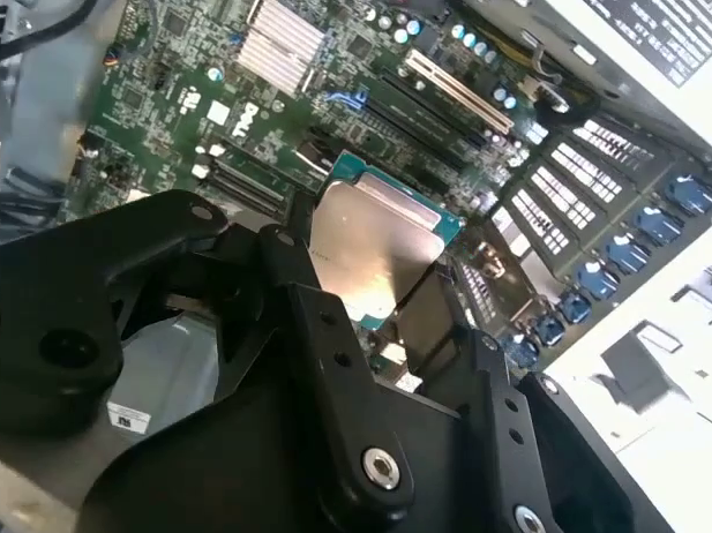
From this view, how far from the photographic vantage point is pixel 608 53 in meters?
0.167

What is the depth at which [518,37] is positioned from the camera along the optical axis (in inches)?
10.39

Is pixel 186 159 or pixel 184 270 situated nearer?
pixel 184 270

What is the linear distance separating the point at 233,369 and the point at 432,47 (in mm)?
266

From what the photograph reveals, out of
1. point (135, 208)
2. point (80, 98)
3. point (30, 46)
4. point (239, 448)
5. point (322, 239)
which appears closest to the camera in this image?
point (239, 448)

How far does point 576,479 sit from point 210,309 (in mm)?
87

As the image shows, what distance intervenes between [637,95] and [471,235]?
17.5 centimetres

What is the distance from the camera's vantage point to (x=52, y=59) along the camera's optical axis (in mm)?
307

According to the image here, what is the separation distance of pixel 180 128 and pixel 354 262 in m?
0.235

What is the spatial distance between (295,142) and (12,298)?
0.281m

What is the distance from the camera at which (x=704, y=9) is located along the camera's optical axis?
158mm

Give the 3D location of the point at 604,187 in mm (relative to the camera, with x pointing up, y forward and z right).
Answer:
(46, 264, 144)

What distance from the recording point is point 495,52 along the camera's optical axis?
29.1 cm

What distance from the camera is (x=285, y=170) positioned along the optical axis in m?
0.339

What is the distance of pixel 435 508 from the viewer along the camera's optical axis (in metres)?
0.068

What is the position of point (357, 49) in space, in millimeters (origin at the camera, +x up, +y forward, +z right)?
(142, 295, 1)

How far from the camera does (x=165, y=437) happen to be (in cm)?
6.2

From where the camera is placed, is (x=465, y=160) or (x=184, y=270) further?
(x=465, y=160)

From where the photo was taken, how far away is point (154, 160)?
0.332 meters

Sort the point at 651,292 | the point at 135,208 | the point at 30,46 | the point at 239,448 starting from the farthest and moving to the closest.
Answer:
1. the point at 30,46
2. the point at 651,292
3. the point at 135,208
4. the point at 239,448

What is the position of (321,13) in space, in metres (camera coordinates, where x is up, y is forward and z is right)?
(0.160, 0.284, -0.022)

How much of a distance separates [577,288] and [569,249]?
0.077ft
